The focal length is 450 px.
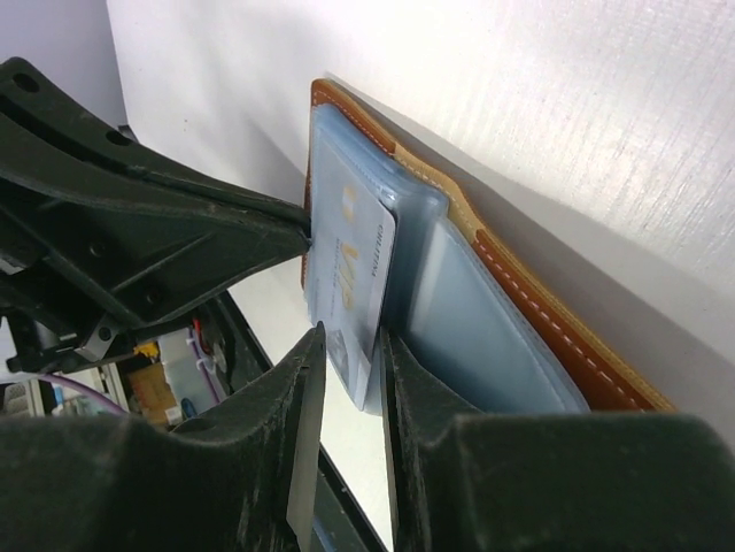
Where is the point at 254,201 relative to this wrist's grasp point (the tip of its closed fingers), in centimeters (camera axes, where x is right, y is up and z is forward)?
(-3.9, 4.9, 2.6)

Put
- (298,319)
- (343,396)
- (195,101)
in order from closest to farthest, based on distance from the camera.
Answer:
(343,396) < (298,319) < (195,101)

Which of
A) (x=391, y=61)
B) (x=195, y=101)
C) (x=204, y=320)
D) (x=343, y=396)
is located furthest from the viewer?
(x=204, y=320)

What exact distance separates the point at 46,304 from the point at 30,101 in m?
0.07

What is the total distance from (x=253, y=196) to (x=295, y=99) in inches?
1.89

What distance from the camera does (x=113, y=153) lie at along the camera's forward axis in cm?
16.5

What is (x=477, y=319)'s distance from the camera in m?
0.11

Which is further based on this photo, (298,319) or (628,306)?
(298,319)

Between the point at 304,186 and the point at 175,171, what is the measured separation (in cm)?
5.6

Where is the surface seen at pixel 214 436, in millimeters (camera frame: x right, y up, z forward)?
(-23, -23, 66)

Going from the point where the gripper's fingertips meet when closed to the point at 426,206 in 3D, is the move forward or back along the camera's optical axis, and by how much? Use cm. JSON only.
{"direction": "back", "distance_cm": 3.0}

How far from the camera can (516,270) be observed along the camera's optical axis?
0.10 meters

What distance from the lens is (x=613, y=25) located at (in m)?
0.08

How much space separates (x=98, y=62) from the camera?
531 millimetres

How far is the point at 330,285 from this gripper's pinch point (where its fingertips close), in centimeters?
2.9

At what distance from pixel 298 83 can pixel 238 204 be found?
57 mm

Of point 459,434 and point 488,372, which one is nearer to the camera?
point 459,434

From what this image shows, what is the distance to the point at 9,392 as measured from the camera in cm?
219.4

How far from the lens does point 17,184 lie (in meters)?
0.15

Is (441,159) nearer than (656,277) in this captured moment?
No

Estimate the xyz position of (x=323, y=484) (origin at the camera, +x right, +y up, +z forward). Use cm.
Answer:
(-3.1, -13.5, 29.5)

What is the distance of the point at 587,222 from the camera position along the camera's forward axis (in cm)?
9.8

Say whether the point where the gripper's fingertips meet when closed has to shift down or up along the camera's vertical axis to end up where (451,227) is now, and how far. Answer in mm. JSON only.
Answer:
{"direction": "up", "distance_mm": 33}

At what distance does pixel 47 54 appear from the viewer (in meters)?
0.50

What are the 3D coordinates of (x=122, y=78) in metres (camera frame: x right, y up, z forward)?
(-0.281, 0.226, 0.504)

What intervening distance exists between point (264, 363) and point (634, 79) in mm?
323

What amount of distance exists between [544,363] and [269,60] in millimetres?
177
